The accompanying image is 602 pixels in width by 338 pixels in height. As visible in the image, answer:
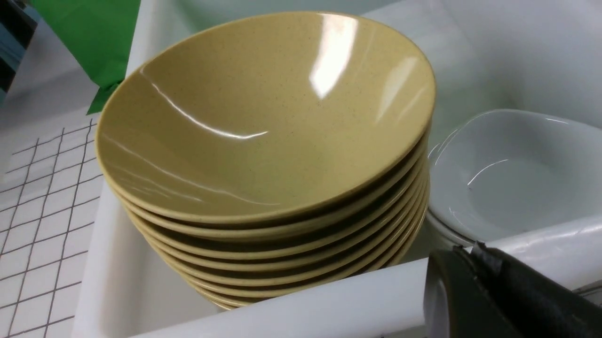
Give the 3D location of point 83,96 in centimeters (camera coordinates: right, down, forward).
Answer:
(-34.1, -12.2, 66.5)

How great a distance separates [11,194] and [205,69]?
40.6 cm

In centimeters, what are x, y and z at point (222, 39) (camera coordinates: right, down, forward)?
(-6.3, -10.6, 33.3)

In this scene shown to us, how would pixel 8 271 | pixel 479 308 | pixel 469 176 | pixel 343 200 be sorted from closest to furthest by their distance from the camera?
pixel 479 308, pixel 343 200, pixel 469 176, pixel 8 271

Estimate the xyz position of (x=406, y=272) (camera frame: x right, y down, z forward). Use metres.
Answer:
(0.046, 0.044, 0.191)

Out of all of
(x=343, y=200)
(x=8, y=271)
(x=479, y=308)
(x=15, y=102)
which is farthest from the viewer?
(x=15, y=102)

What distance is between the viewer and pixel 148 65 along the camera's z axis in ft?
1.02

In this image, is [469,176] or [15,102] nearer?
[469,176]

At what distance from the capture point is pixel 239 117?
1.146ft

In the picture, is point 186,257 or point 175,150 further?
point 175,150

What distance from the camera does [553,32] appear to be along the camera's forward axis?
34.4 cm

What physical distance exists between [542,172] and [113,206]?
30.3 centimetres

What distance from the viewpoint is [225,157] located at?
1.117ft

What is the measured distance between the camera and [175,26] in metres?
0.51

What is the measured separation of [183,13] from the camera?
539 mm

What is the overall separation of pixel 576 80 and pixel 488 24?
0.15 m

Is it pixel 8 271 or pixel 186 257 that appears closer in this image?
pixel 186 257

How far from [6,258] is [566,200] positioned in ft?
1.85

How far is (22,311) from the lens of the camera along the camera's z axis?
0.44 m

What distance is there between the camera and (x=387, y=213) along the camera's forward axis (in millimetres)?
221

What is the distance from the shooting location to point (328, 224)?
20.1 cm

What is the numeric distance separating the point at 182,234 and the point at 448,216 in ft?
0.56

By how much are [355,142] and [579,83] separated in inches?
7.10
